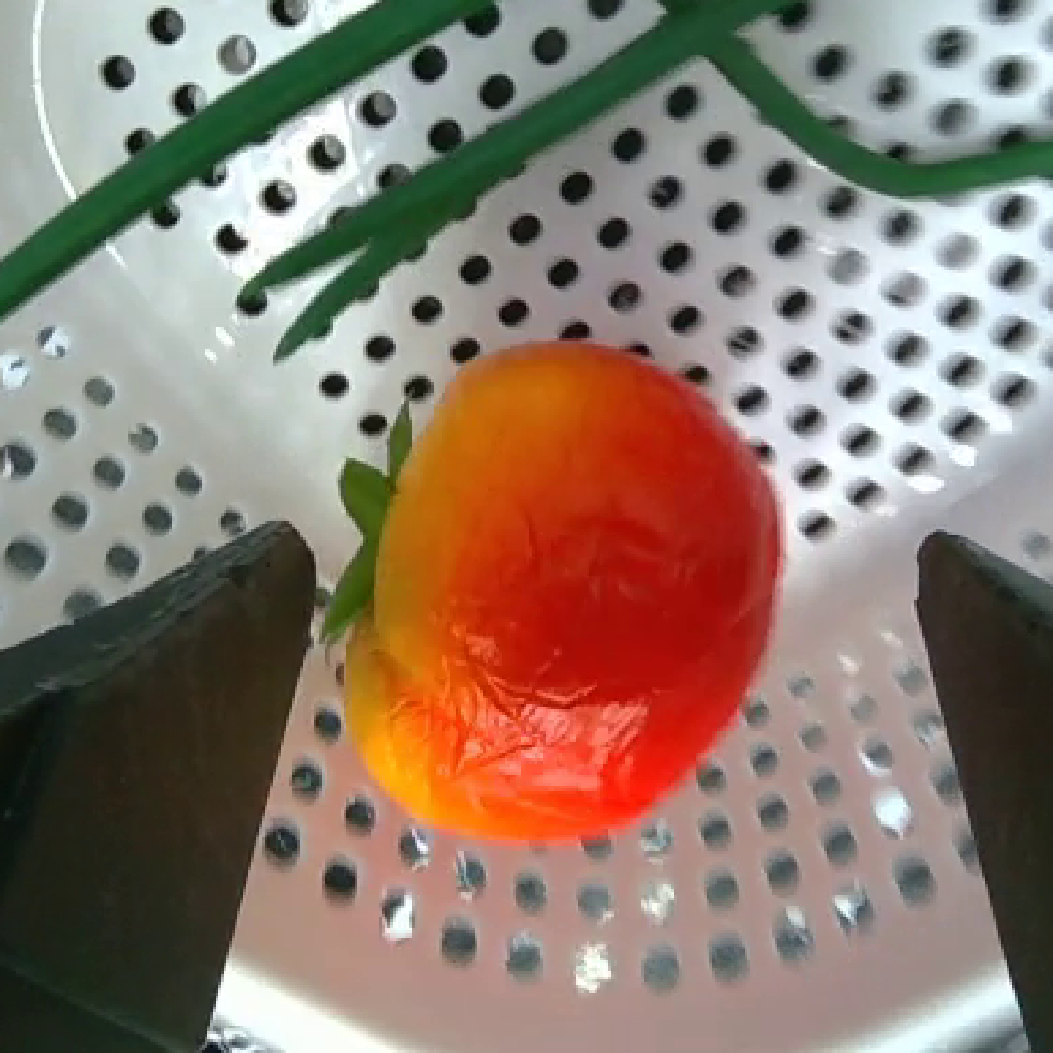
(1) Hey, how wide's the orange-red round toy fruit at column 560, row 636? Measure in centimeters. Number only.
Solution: 6.0
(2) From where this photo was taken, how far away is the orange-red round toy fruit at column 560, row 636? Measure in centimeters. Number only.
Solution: 14.8
